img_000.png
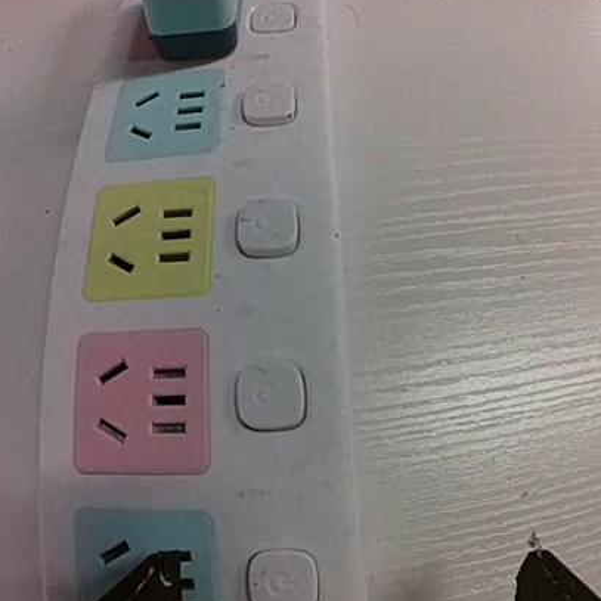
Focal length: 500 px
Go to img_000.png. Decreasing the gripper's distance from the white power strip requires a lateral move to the left.
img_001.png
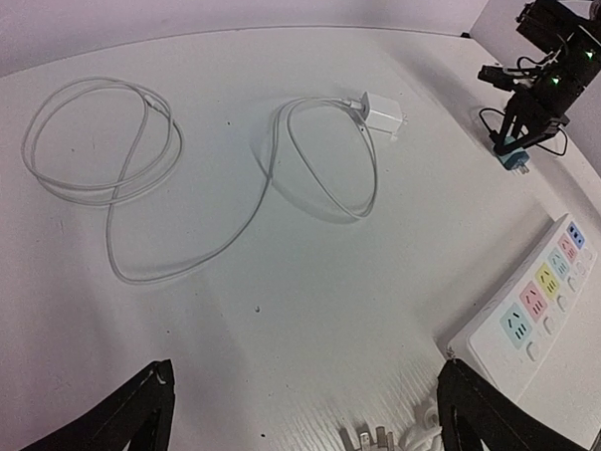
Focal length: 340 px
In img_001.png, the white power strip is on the right.
